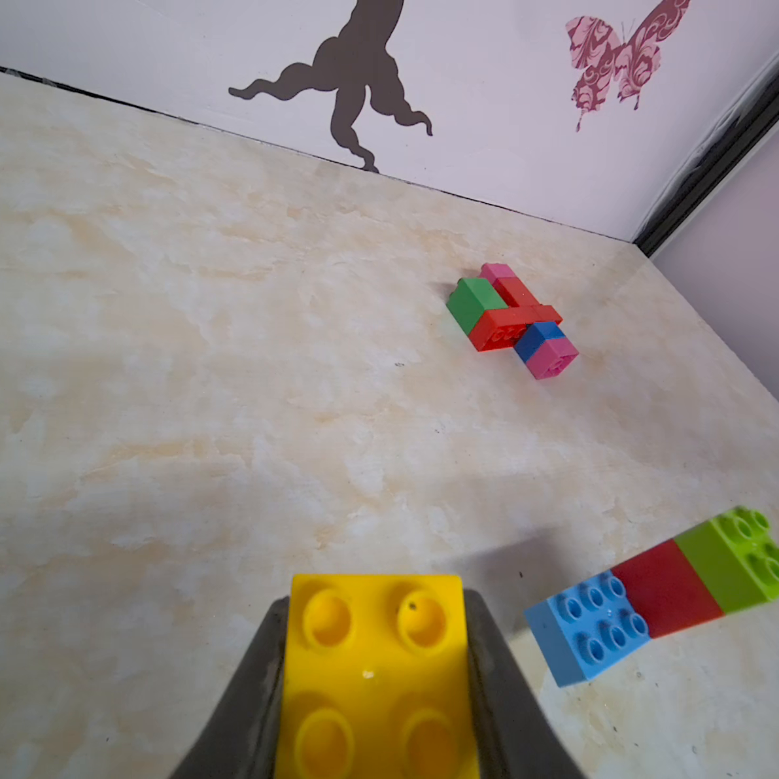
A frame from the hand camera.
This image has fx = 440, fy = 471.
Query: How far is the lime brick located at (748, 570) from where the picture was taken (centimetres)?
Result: about 17.3 centimetres
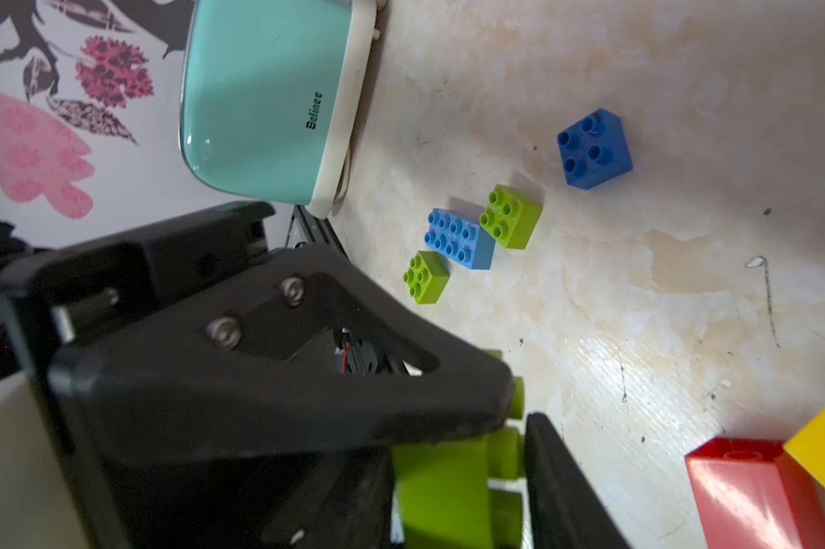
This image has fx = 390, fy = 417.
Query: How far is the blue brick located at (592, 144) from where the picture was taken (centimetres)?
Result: about 21.5 centimetres
